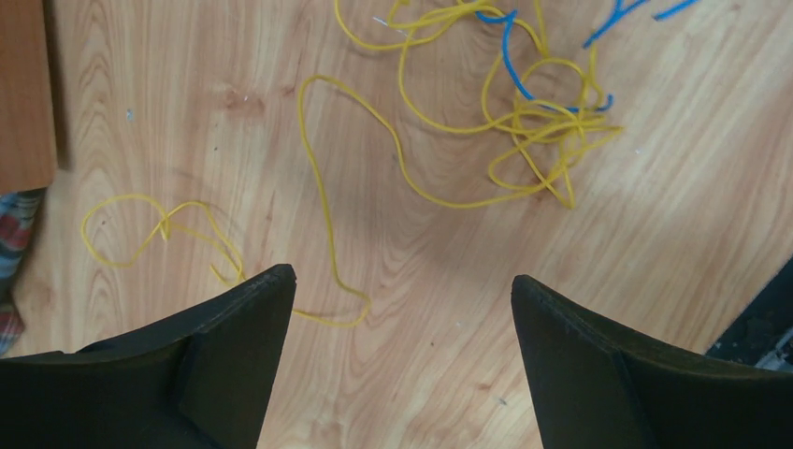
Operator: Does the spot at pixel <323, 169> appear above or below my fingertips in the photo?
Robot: Above.
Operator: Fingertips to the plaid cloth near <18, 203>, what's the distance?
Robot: Approximately 29.2cm.
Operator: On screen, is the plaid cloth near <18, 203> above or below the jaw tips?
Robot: Above.
